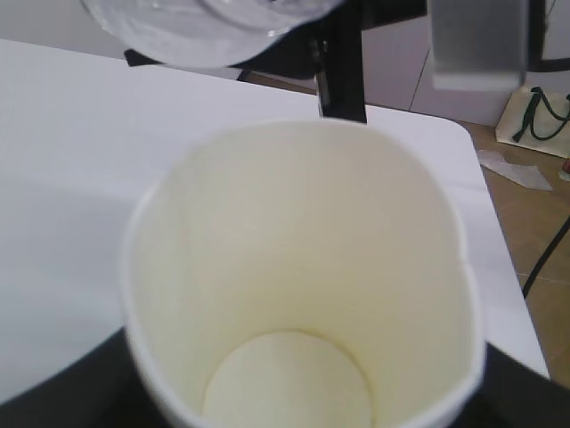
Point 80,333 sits 24 centimeters from the camera.
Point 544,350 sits 115 centimeters from the camera.
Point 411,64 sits 196 centimeters from the camera.
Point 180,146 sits 39 centimeters from the camera.
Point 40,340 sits 23 centimeters from the camera.
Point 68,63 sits 49 centimeters from the camera.
